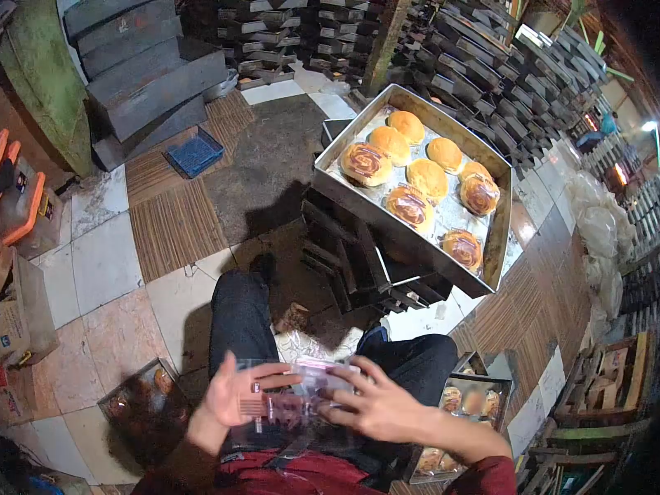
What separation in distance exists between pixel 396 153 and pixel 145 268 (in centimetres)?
98.8

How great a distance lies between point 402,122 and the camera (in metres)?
0.55

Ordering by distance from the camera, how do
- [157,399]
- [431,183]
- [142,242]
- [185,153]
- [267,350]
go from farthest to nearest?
[185,153], [142,242], [157,399], [431,183], [267,350]

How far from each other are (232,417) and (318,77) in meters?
1.81

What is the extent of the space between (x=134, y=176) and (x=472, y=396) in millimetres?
1741

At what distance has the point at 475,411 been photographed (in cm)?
65.8

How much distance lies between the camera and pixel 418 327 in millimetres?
996

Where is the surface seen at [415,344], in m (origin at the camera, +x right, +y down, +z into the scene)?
(0.203, 0.223, 0.534)

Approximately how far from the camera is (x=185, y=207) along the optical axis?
0.96m

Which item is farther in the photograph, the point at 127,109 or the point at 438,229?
the point at 127,109

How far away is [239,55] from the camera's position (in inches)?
41.30

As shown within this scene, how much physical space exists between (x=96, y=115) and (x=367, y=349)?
1.47 m

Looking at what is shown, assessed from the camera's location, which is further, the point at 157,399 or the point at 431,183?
the point at 157,399

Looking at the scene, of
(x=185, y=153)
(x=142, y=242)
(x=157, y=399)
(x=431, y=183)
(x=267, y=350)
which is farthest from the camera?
(x=185, y=153)

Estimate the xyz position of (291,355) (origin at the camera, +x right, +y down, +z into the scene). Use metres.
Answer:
(-0.130, 0.383, 0.831)

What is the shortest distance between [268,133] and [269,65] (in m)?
0.51

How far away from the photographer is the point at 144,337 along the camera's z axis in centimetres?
72.8

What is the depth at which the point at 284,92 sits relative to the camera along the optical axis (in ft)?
8.22

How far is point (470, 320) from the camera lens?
1.03 metres

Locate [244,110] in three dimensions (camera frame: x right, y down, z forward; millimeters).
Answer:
(-470, -789, 1231)

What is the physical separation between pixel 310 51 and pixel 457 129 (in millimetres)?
1329

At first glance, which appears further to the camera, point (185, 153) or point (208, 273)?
point (185, 153)

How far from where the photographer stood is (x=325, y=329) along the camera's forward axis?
910 millimetres
